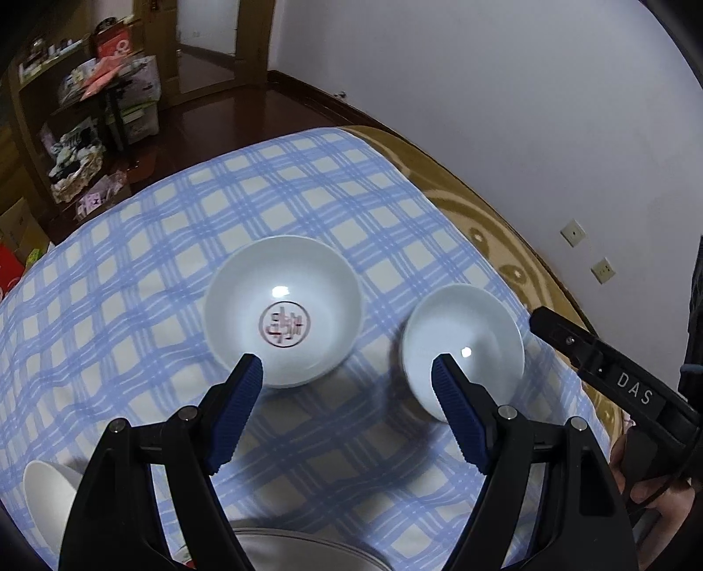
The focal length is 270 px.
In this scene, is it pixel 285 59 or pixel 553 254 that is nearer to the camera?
pixel 553 254

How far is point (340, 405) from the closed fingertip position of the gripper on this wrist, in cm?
8.8

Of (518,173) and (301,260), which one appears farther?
(518,173)

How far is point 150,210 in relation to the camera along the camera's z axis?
246mm

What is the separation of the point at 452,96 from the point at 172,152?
1.267m

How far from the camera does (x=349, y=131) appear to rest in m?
0.422

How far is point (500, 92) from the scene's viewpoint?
0.687 meters

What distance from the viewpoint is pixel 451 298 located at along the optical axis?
21.1 cm

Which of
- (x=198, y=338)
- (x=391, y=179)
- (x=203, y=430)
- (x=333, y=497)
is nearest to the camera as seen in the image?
(x=203, y=430)

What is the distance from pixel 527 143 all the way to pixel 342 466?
1097mm

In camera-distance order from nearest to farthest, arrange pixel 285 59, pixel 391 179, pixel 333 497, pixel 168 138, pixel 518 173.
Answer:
1. pixel 333 497
2. pixel 391 179
3. pixel 518 173
4. pixel 168 138
5. pixel 285 59

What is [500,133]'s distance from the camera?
79.5 centimetres

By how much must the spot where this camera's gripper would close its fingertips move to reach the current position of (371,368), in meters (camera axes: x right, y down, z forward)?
(0.020, 0.033, 0.087)

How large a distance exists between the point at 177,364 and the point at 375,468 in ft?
0.560

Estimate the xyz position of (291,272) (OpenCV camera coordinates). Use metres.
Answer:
(-0.046, -0.011, 0.217)

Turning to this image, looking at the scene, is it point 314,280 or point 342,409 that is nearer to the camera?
point 342,409

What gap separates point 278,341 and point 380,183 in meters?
0.237

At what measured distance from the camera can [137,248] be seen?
0.740ft

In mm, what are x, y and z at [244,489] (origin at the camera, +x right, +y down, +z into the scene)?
(-77, 152, 148)

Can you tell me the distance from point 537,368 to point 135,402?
0.395 metres

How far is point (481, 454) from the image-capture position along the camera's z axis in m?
0.061

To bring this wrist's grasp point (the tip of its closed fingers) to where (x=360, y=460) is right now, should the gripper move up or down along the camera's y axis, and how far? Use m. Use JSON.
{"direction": "down", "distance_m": 0.089}

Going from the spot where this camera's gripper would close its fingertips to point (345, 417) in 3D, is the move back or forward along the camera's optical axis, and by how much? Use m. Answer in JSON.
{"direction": "forward", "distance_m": 0.058}

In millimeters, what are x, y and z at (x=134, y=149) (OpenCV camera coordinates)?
(-1067, -685, 905)

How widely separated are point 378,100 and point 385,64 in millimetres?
206

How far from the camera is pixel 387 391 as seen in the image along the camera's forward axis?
0.211 m

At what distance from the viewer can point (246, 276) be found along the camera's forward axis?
7.94 inches
